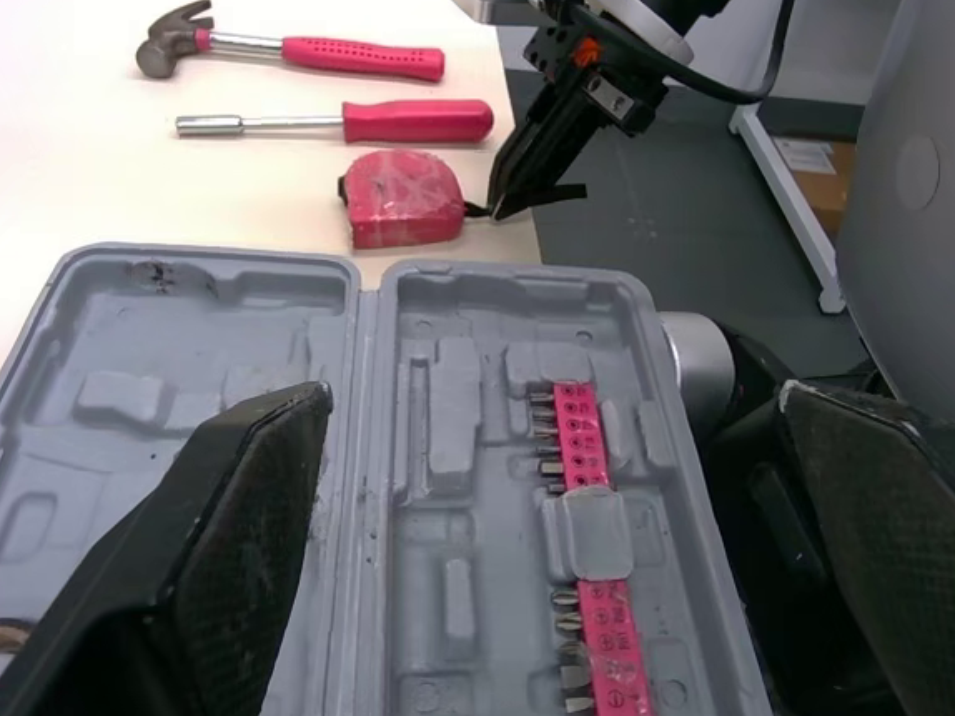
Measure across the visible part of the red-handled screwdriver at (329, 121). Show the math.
Real span: about 17.6 cm
Edges: (177, 121), (491, 121)
Span in pixels = 491 - 177 = 314 px
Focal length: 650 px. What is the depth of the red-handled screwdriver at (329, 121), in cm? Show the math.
Distance from the camera = focal length * real span / span in pixels = 650 * 17.6 / 314 = 36.4 cm
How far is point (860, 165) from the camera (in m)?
0.222
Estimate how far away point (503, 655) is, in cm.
20.2
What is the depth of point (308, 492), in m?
0.088
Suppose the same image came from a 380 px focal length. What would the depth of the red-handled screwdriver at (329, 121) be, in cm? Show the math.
Distance from the camera = focal length * real span / span in pixels = 380 * 17.6 / 314 = 21.3 cm
